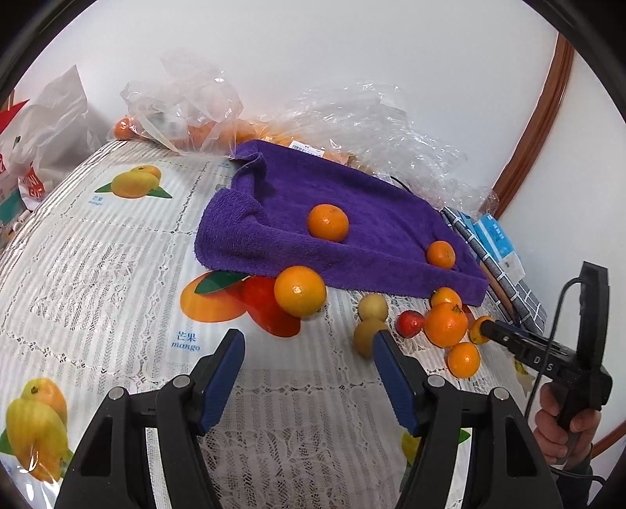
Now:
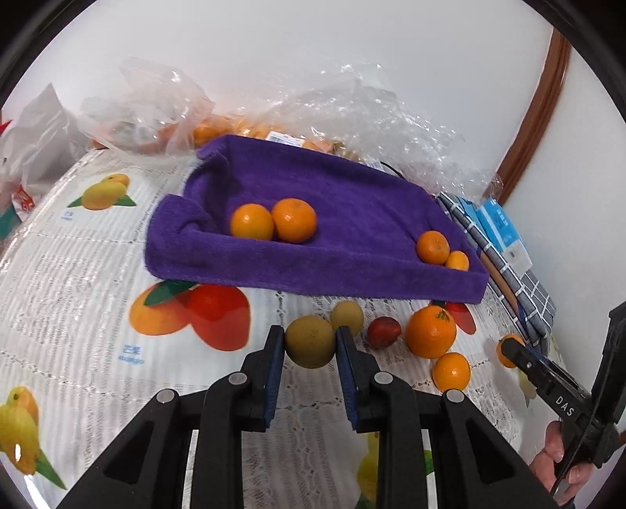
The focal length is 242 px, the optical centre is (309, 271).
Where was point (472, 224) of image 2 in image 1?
[472, 236]
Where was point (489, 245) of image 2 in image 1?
[488, 255]
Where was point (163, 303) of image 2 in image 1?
[215, 292]
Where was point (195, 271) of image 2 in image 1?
[245, 262]
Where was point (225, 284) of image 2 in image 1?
[274, 276]
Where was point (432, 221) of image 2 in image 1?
[437, 232]
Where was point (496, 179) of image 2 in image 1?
[493, 195]
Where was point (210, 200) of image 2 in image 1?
[256, 199]
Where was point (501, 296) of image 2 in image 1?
[498, 301]
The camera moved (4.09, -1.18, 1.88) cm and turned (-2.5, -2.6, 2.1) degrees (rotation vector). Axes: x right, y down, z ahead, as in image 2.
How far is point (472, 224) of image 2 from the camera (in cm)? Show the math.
In image 1: (472, 236)
Lens distortion: too large to triangulate
Depth ≈ 30.9 cm
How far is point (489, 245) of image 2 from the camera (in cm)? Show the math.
In image 1: (488, 255)
Lens distortion: too large to triangulate
Depth ≈ 28.9 cm
